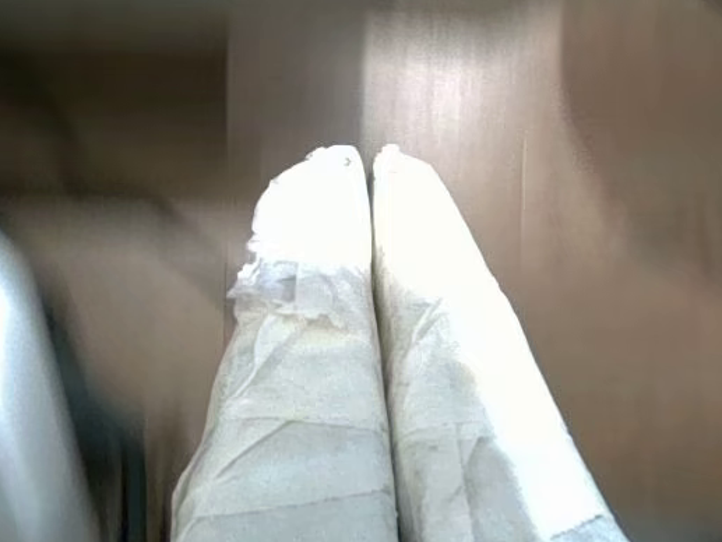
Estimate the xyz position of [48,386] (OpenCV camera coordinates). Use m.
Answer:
(-0.230, 0.084, 0.645)

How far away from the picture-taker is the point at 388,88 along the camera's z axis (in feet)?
2.932

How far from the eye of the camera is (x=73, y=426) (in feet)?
2.182

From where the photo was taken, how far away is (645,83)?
945mm

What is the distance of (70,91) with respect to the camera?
83.6 cm

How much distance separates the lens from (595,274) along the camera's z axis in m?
0.941

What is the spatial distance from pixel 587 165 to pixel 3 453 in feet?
2.042

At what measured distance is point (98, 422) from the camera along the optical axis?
0.680 m

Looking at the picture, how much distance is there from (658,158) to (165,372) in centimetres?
54.6

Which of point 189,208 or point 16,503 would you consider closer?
point 16,503

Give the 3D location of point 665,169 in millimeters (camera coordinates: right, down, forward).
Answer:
(312, -106, 954)

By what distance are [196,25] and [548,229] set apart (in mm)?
405

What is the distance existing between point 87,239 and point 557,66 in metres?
0.501

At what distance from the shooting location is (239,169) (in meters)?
0.866

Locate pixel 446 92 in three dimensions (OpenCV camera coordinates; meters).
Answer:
(0.083, -0.179, 0.904)

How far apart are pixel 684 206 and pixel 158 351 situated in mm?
559

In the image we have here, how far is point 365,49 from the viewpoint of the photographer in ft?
2.919

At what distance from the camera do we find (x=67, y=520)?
0.637m

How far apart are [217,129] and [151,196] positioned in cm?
9.1
